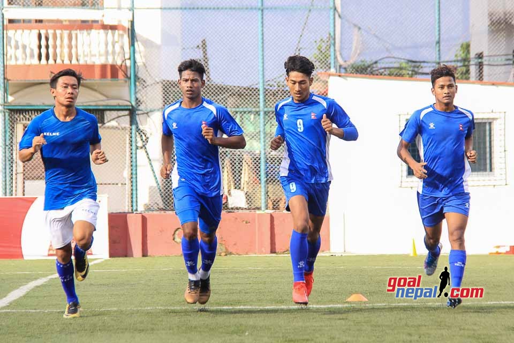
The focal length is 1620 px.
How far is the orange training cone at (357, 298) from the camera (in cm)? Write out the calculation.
Opposite edges: (346, 300), (367, 299)
Physical size ≈ 21.5 cm
Apparent size = √((367 − 346)² + (300 − 299)²) = 21 px
Depth = focal length × physical size / apparent size = 1620 × 21.5 / 21 = 1658.6 cm
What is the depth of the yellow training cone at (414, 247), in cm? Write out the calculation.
Opposite edges: (413, 238), (413, 256)
Physical size ≈ 34.2 cm
Apparent size = 256 − 238 = 18 px
Depth = focal length × physical size / apparent size = 1620 × 34.2 / 18 = 3078.0 cm
